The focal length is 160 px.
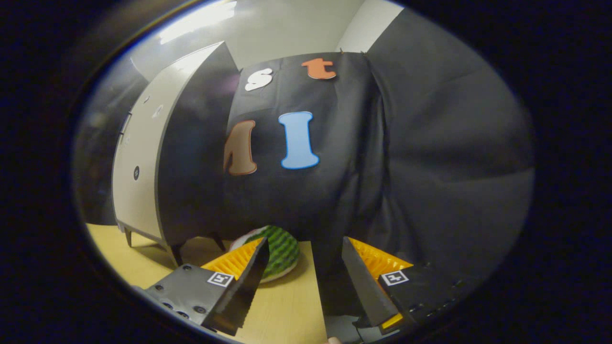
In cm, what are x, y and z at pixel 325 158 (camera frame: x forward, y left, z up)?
(68.1, -6.6, 10.0)

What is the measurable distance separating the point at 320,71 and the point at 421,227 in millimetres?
1051

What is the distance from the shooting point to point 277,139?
705 mm

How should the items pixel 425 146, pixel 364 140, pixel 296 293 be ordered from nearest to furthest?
pixel 296 293 → pixel 425 146 → pixel 364 140

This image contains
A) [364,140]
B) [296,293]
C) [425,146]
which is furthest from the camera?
[364,140]

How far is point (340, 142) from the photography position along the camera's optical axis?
673 millimetres

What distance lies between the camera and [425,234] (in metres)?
0.433

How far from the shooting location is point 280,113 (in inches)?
28.04

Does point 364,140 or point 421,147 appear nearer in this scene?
point 421,147

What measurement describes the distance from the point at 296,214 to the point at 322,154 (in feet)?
1.085

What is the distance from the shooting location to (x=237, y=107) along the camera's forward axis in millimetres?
749

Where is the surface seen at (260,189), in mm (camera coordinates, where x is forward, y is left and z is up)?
(701, 234, -60)

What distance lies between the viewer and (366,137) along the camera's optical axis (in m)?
0.672

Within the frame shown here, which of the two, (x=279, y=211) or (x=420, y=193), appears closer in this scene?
(x=420, y=193)

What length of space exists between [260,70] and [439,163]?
1170mm

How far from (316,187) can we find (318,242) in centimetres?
29.9

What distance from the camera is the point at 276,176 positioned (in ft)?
2.291

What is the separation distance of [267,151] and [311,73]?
608 millimetres

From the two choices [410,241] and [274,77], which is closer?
[410,241]

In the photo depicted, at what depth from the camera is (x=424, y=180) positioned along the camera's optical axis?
46.9 cm

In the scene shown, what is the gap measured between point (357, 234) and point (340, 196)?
9.41 inches

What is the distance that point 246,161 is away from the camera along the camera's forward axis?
0.706m

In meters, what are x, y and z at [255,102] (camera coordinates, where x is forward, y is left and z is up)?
(0.740, 0.308, 0.488)
